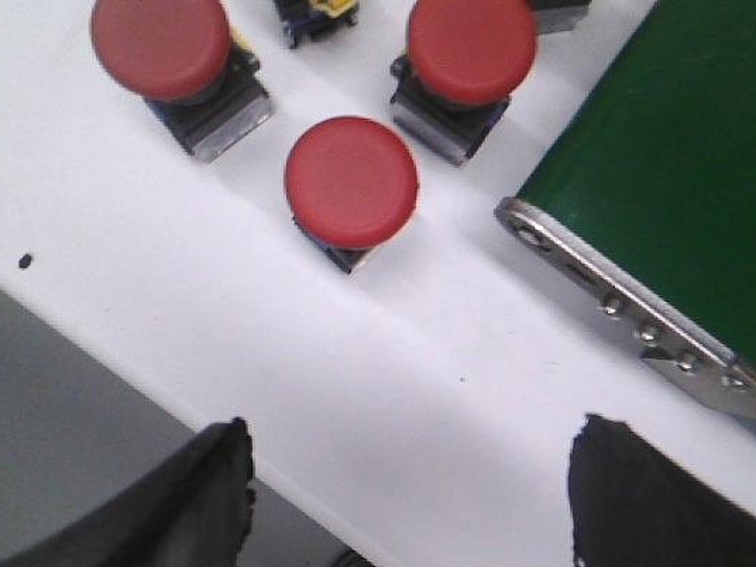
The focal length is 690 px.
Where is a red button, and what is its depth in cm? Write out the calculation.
Pixel: (351, 184)
Endpoints: (285, 183), (416, 183)
Apparent size = 416 - 285 = 131 px
Actual size ≈ 3.7 cm
Distance from the camera = focal length * actual size / apparent size = 690 * 3.7 / 131 = 19.5 cm
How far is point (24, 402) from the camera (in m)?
1.047
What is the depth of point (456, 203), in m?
0.274
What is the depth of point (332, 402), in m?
0.268
